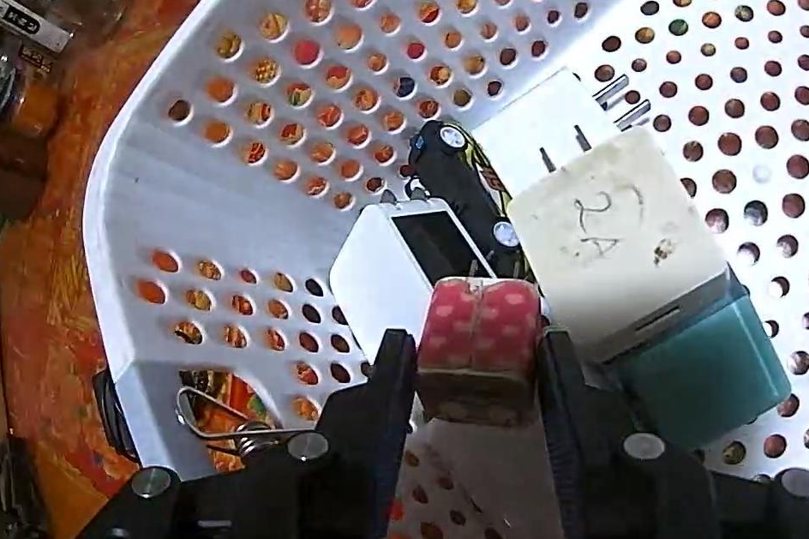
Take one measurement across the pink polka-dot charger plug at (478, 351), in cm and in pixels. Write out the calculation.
Actual size ~ 3.6 cm
Edge pixels: (471, 423), (487, 278)
Size in the image = sqrt((487 - 471)**2 + (423 - 278)**2) = 146 px
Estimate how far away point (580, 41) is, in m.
0.224
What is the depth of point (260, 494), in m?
0.064
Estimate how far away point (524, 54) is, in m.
0.216
